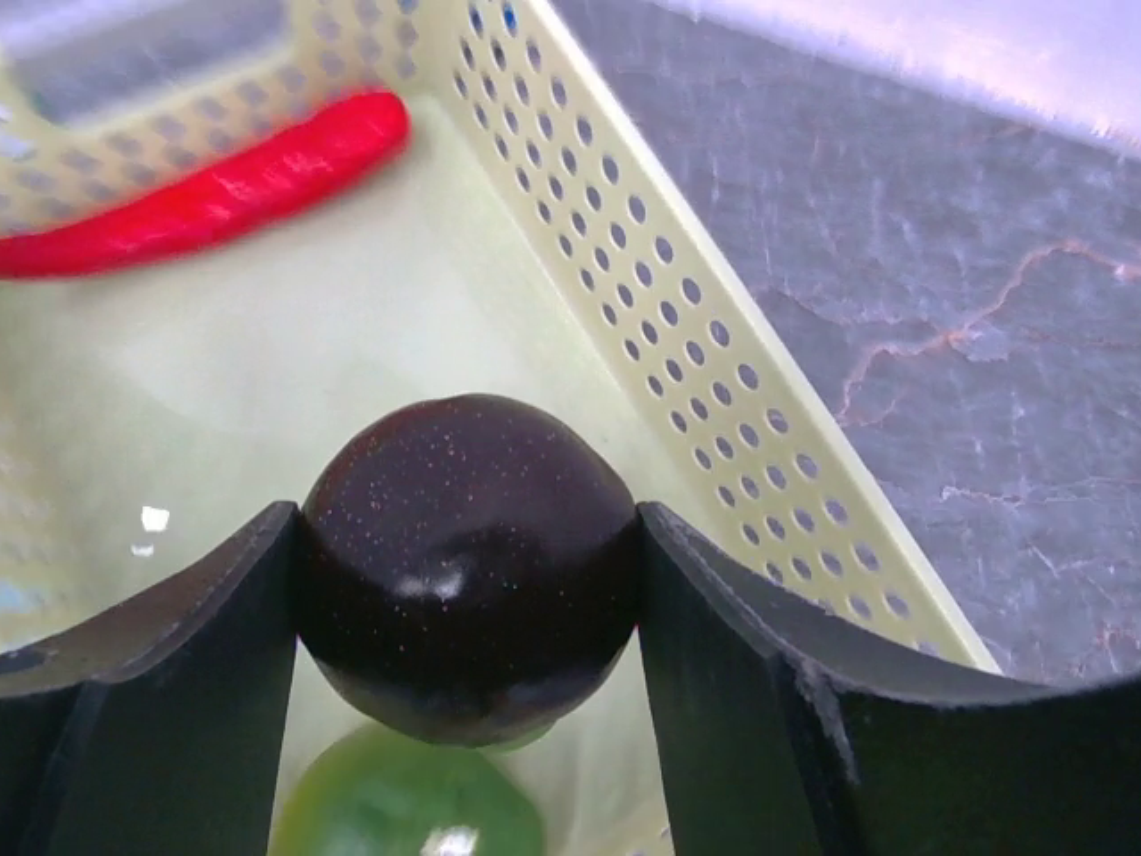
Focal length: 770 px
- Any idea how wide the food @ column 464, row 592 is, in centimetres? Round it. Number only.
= 6
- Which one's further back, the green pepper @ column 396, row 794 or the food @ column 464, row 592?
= green pepper
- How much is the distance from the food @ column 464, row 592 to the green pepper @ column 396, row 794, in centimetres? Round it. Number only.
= 10
